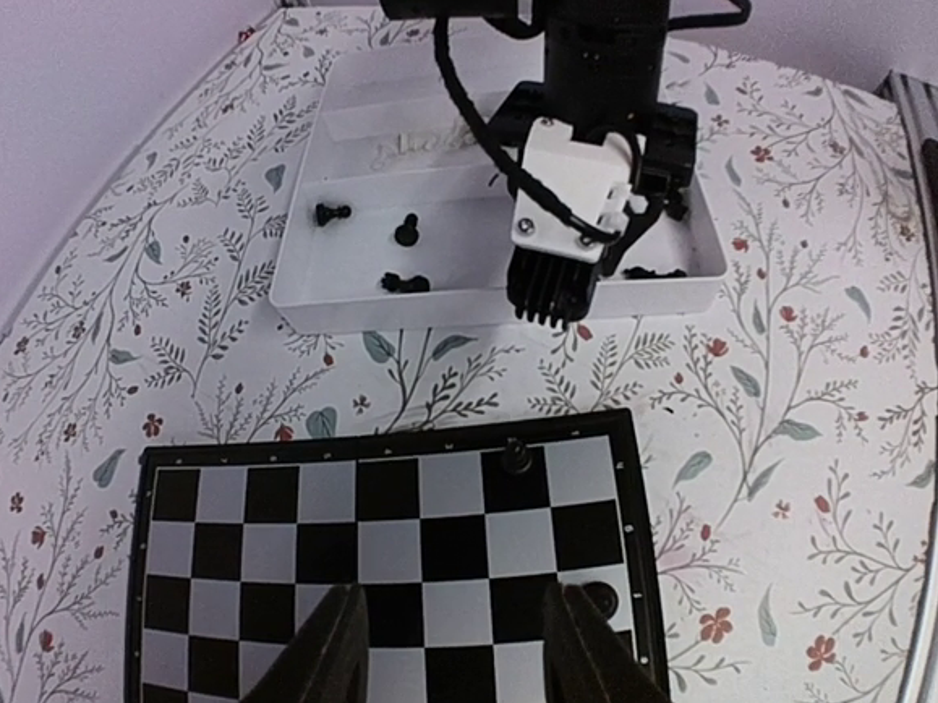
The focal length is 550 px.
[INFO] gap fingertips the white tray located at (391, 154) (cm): 35.3
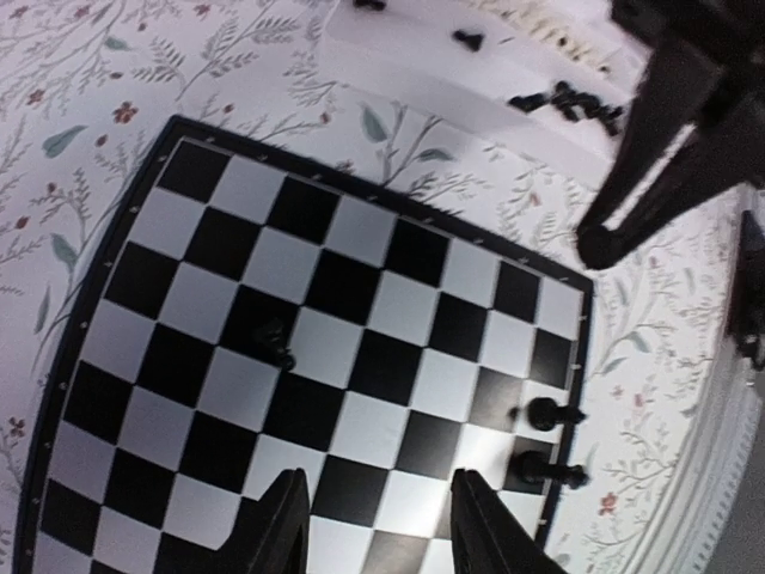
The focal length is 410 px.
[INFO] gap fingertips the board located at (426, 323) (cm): 11.8
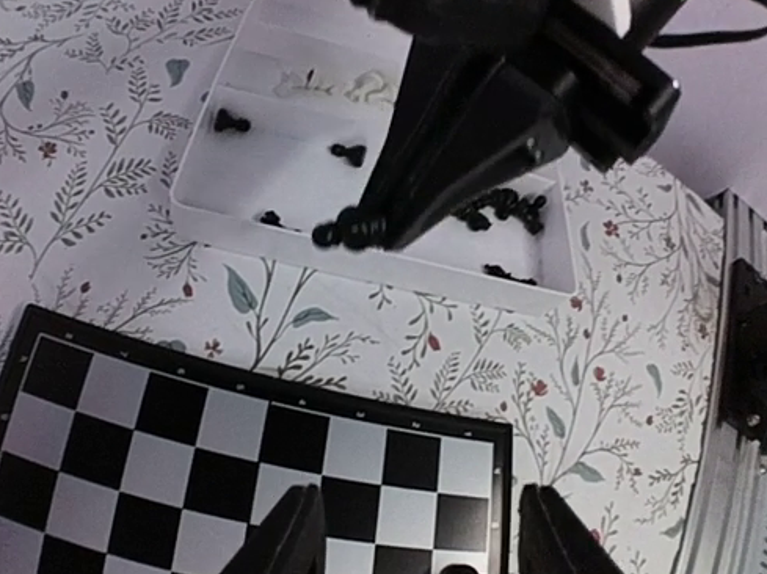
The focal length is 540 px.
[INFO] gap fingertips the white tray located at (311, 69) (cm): 36.3
